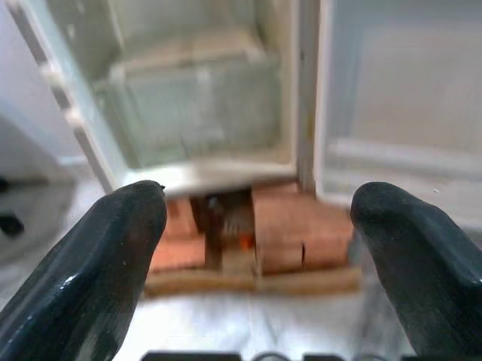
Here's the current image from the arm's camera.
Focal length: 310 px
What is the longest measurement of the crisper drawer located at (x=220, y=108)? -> I'd guess 13.7 in.
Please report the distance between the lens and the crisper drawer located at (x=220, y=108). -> Depth: 26.5 in.
